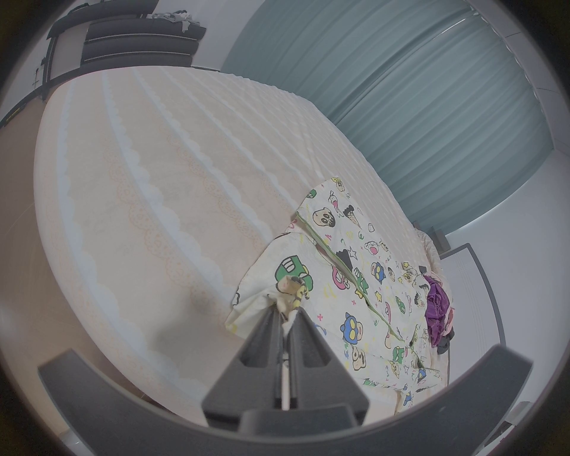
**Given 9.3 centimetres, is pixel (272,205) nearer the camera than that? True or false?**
false

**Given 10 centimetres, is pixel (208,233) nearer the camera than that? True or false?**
false

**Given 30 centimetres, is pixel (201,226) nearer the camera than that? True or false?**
true

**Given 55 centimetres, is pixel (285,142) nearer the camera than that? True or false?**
true

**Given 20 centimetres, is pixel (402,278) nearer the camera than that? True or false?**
false

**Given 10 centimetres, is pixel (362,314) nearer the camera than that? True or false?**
false

